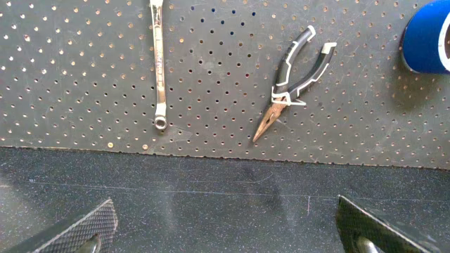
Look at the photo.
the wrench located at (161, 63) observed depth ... 30 centimetres
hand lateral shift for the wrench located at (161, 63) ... left by 9 centimetres
